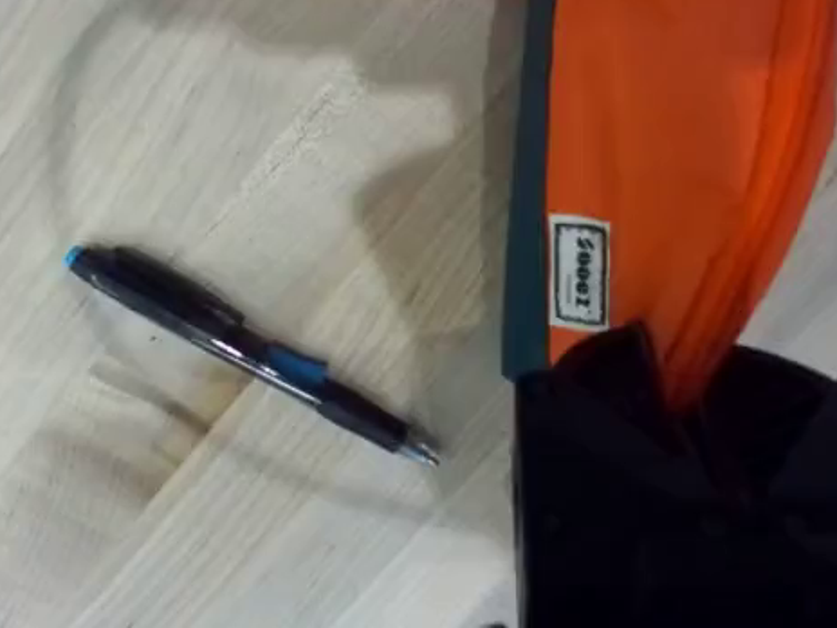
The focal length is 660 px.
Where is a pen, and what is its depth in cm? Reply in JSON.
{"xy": [242, 347], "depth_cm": 23.3}
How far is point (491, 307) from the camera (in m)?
0.250
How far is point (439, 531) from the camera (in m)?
0.273
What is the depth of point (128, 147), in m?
0.214
